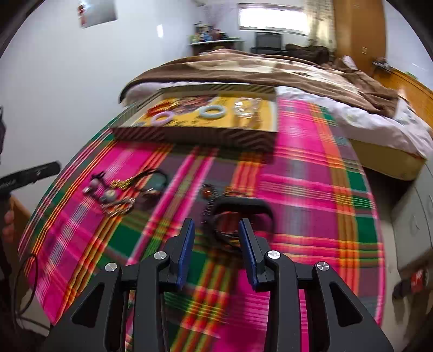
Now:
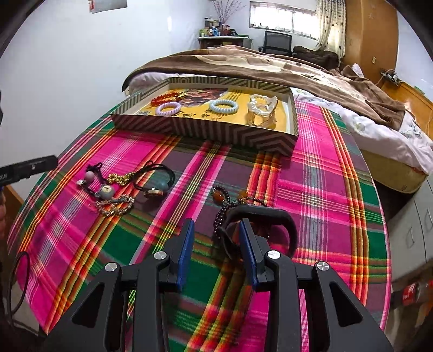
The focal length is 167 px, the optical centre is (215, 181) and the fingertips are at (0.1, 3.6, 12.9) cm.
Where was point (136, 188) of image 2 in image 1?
[136, 191]
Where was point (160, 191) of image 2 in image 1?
[156, 191]
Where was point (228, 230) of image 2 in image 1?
[216, 221]
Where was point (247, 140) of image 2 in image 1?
[233, 141]
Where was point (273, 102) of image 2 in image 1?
[256, 103]
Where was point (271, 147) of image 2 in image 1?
[254, 146]
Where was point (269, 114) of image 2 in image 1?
[252, 115]
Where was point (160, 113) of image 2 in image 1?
[154, 123]
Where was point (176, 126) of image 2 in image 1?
[169, 134]
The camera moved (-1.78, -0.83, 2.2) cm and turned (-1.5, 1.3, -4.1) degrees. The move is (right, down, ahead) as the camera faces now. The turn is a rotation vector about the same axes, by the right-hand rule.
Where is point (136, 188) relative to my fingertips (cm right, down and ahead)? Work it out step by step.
In image 1: (136, 191)
Lens distortion: small
Without the rotation = (136, 191) rotated by (1.5, -1.3, 4.1) degrees = (131, 181)
Parallax in y = 181 - 188 = -7 px, too small to triangulate
Depth: about 16.4 cm
Right of the camera: about -8.4 cm
Down from the camera: about 0.7 cm
From the fingertips = (right, down, depth) - fingertips = (-8.4, 0.7, 16.4) - (0.1, 3.6, 12.9) = (-8.5, -2.9, 3.5) cm
Between the fingers? no
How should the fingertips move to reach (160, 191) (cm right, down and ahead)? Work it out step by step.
In image 1: (156, 191)
Lens distortion: small
Without the rotation = (156, 191) rotated by (1.5, -1.3, 4.1) degrees = (151, 182)
Parallax in x = 151 - 160 = -9 px, too small to triangulate
Depth: about 16.0 cm
Right of the camera: about -5.5 cm
Down from the camera: about 0.9 cm
From the fingertips = (right, down, depth) - fingertips = (-5.5, 0.9, 16.0) - (0.1, 3.6, 12.9) = (-5.6, -2.7, 3.1) cm
Between the fingers? no
